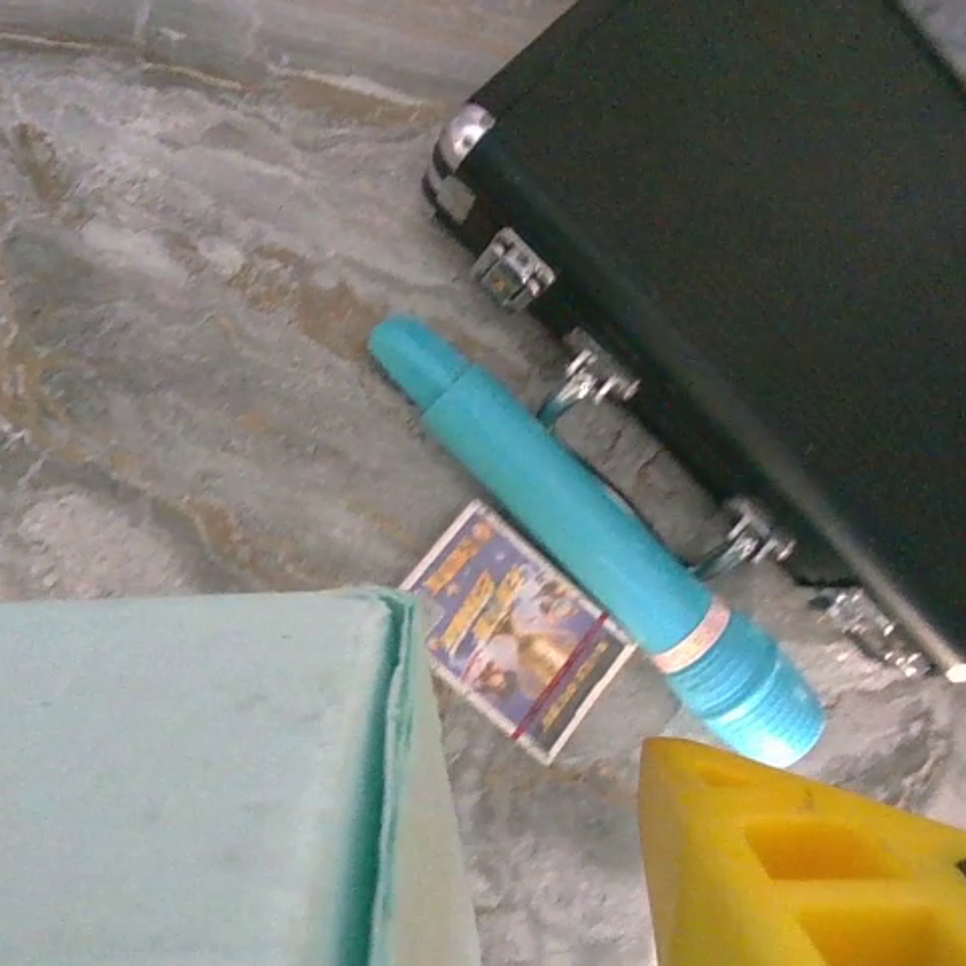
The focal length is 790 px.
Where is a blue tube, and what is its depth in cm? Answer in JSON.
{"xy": [727, 669], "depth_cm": 30.1}
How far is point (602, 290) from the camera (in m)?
0.280
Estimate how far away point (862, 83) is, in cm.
31.7
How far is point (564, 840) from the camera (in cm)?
31.8
